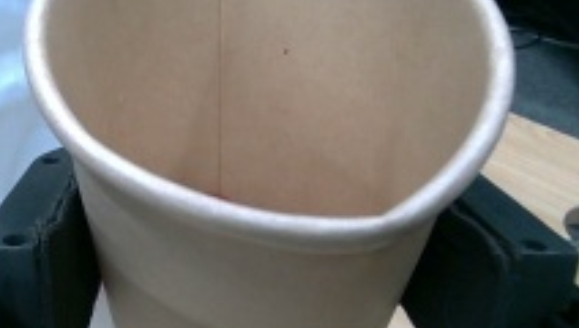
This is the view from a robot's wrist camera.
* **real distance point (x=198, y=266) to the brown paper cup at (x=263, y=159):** 2.8 in.
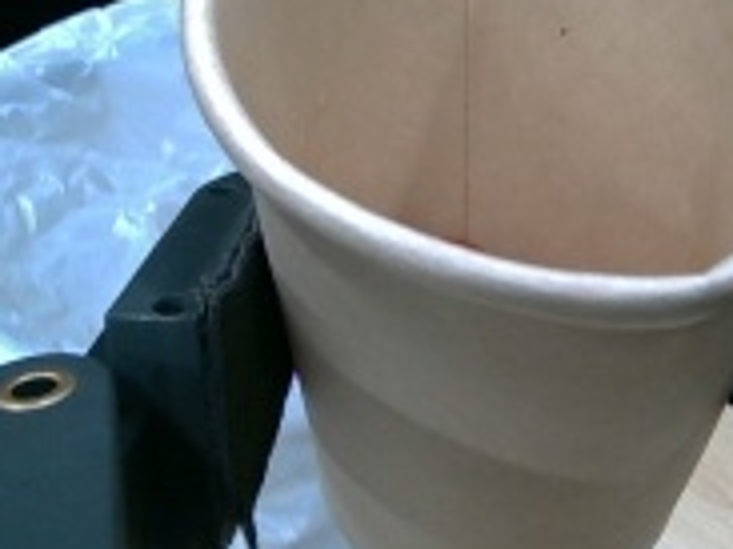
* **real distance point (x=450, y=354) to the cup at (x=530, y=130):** 2.5 in.
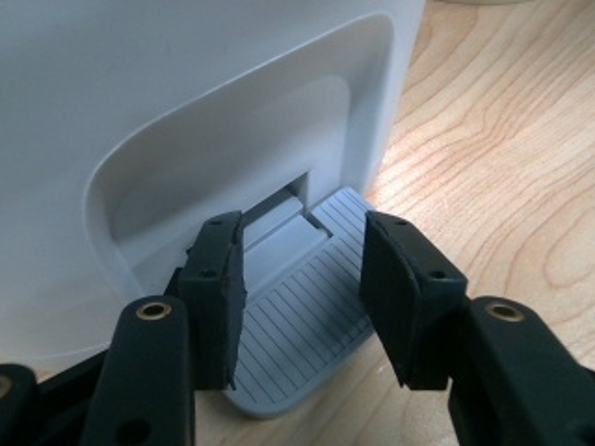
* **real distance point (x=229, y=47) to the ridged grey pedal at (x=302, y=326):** 2.5 in.
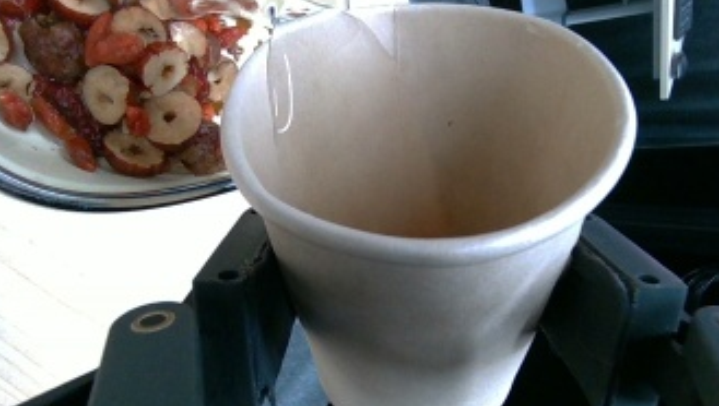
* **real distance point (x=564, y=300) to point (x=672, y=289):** 0.8 in.
